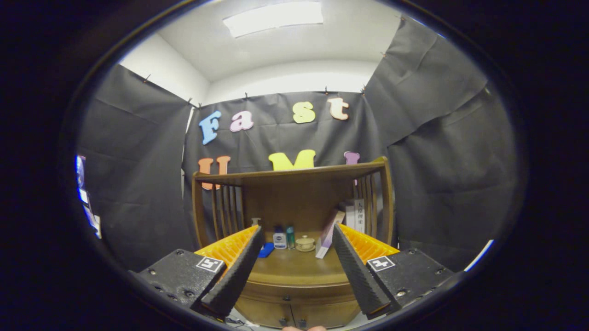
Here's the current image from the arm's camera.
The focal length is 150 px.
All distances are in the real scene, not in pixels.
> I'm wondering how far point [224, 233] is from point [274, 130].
The distance is about 94.3 cm.
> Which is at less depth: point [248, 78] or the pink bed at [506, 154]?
This image doesn't seem to have a pink bed in it.
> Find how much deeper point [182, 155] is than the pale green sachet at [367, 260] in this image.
This image doesn't seem to have a pale green sachet in it.
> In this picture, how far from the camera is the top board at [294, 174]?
The camera is 36.1 cm from the top board at [294, 174].
